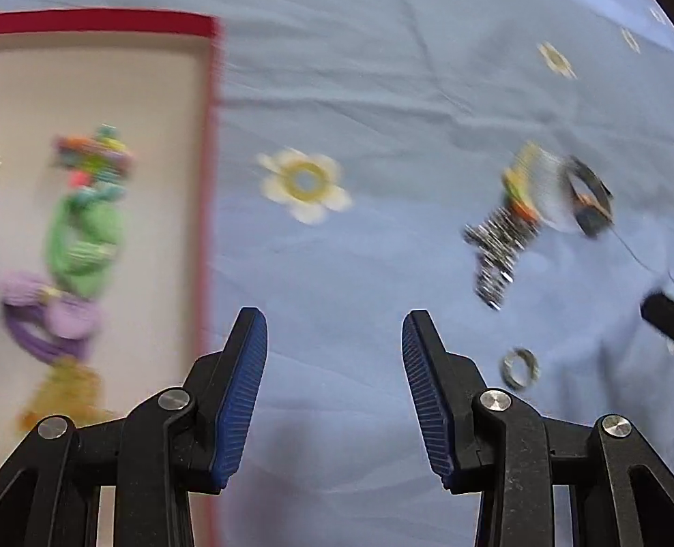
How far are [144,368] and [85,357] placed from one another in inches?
1.08

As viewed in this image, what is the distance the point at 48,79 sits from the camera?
0.191 metres

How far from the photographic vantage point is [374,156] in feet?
0.801

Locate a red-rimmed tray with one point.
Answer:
[203,148]

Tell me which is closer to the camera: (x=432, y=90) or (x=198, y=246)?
(x=198, y=246)

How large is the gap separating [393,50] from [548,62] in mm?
196

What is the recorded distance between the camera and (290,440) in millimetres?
175

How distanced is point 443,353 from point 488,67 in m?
0.308

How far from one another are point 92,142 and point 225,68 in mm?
100

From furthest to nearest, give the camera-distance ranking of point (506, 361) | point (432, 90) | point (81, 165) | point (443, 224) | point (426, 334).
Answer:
point (432, 90) → point (443, 224) → point (506, 361) → point (81, 165) → point (426, 334)

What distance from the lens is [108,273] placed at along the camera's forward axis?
0.174m

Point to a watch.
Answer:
(589, 196)

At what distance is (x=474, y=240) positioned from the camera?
245mm

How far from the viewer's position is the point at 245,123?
225 mm

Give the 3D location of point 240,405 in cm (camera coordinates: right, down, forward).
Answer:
(-2.1, 3.0, 9.0)

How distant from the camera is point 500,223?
257 millimetres

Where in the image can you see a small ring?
(521,368)

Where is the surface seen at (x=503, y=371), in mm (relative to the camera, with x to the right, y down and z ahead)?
(91, 56, 217)

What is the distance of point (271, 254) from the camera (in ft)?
0.668

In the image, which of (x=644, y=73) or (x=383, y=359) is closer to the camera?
(x=383, y=359)
